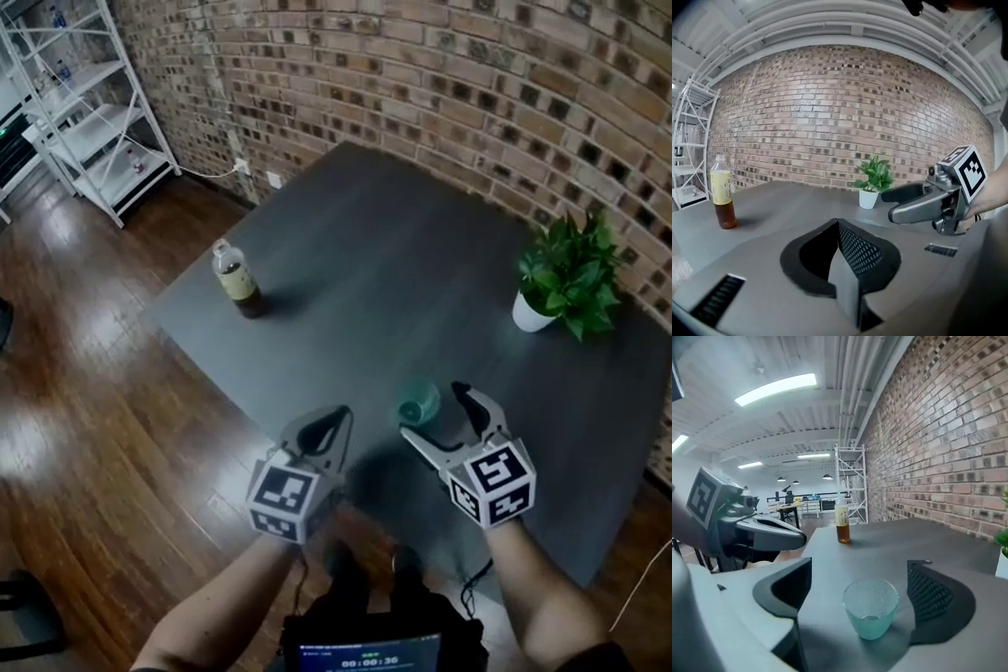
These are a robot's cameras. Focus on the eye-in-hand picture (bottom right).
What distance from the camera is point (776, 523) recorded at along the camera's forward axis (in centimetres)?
18.9

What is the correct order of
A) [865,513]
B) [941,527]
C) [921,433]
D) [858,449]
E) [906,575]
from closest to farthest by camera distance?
[906,575]
[941,527]
[921,433]
[858,449]
[865,513]

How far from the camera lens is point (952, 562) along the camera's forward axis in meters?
0.217

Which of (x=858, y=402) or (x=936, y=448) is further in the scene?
(x=858, y=402)

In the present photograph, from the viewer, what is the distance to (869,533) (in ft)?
1.892

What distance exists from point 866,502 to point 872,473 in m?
0.683

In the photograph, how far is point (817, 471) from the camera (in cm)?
459.6

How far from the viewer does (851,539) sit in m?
0.541

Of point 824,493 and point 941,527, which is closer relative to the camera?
point 941,527

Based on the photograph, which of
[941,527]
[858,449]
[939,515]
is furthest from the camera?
[858,449]

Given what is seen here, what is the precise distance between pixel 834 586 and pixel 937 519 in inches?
28.51

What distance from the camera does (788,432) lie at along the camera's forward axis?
10.037 feet

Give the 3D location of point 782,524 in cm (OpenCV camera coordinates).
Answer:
(-10.3, 3.5, 19.0)

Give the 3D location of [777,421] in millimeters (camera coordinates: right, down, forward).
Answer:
(-1694, -2124, 2403)

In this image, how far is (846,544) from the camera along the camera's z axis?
491mm

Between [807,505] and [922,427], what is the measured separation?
4.994m

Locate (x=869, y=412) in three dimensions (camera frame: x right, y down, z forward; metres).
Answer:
(0.480, -1.648, 1.626)

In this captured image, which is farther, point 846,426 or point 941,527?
point 846,426

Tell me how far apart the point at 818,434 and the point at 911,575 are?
3.796m

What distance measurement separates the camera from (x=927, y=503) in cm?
64.4

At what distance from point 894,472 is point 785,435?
3.559 meters

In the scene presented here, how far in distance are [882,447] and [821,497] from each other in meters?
3.980

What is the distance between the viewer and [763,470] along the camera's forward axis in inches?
182.30
